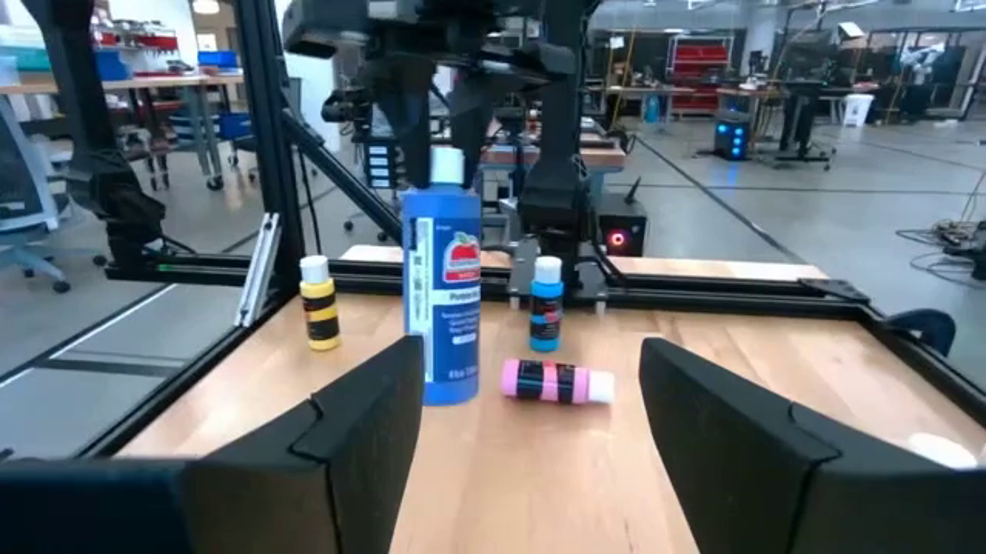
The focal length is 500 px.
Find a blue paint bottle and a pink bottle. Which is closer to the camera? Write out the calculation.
Blue paint bottle: at (442, 208), depth: about 29.9 cm
Pink bottle: at (549, 382), depth: about 44.5 cm
Depths: 29.9 < 44.5
Answer: blue paint bottle
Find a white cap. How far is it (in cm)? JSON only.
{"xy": [313, 262], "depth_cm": 51.3}
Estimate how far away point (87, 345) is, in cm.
215.4
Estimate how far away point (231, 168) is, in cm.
518.1
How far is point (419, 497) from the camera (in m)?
0.355
